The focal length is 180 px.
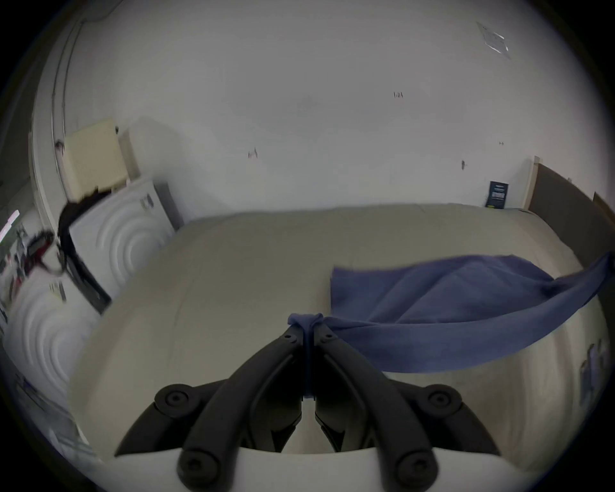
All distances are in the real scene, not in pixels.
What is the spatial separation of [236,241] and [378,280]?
0.423 m

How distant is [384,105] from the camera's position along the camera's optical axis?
55.2cm

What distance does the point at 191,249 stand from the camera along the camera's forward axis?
0.533 metres

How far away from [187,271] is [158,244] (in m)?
0.314

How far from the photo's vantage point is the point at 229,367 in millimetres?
248

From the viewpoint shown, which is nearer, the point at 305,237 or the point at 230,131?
the point at 305,237

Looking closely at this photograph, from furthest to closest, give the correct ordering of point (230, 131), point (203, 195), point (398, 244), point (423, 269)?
point (203, 195)
point (230, 131)
point (398, 244)
point (423, 269)

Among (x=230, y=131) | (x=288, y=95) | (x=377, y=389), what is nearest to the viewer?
(x=377, y=389)

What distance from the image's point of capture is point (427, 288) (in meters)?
0.325

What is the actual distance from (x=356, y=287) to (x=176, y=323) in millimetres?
404

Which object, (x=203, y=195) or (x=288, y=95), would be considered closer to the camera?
(x=288, y=95)

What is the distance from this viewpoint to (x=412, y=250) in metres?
0.435

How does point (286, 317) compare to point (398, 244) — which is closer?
point (286, 317)

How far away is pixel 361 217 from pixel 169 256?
681 mm

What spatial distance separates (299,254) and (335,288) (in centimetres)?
15.0

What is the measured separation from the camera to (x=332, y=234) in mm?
528

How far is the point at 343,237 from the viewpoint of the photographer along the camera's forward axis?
0.511 metres

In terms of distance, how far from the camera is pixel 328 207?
72.6 centimetres

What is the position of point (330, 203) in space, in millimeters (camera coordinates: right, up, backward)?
(99, 188, -767)

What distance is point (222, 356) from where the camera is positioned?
264 millimetres

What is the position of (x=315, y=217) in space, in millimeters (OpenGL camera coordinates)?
(26, 102, -621)

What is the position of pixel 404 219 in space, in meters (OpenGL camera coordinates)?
(0.328, 0.092, -0.560)

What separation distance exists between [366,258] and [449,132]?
0.743 meters
